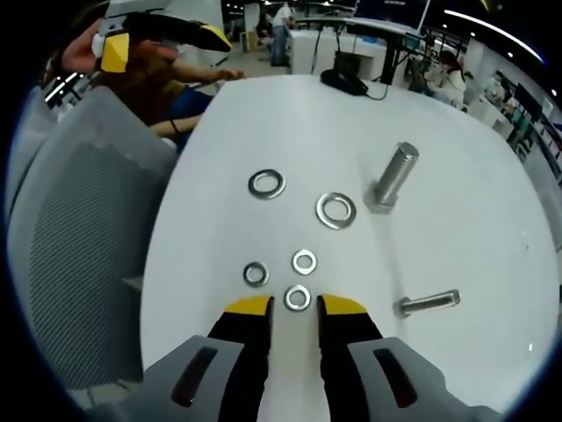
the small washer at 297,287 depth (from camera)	5.0 in.
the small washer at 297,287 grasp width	0.7 in.
